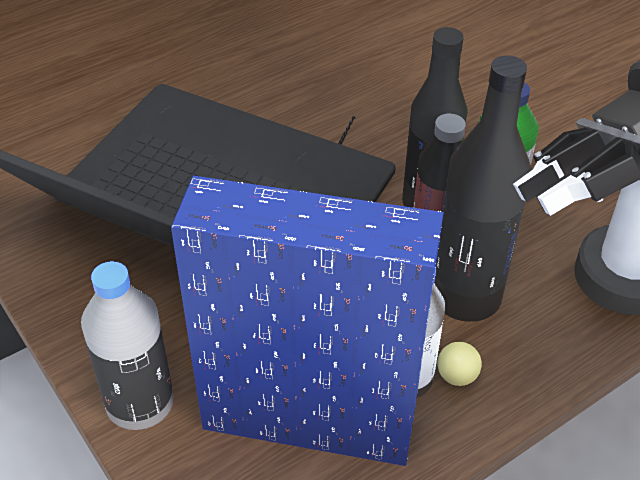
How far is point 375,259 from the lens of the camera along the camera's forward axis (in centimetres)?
68.7

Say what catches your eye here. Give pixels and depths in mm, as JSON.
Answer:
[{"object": "bottle", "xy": [484, 201], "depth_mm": 873}, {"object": "box", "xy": [306, 314], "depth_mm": 750}]

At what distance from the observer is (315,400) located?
0.837 metres

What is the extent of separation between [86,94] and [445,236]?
56.2 cm

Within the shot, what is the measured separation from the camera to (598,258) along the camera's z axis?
1017 millimetres

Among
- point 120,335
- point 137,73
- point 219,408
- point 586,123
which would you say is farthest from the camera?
point 137,73

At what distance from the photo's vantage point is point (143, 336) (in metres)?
0.823

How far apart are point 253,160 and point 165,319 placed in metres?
0.246

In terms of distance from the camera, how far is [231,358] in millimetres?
815

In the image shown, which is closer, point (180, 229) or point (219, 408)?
point (180, 229)

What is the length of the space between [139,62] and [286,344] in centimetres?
64.7

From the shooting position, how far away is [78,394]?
0.939 metres

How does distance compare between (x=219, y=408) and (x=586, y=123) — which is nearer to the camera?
(x=586, y=123)

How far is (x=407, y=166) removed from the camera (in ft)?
3.520

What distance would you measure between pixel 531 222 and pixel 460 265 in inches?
7.60

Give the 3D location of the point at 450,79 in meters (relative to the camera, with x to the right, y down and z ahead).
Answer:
(0.133, -0.163, 0.976)

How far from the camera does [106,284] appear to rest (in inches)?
31.10

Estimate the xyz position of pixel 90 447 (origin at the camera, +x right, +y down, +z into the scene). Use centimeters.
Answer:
(-21.9, 19.8, 91.5)
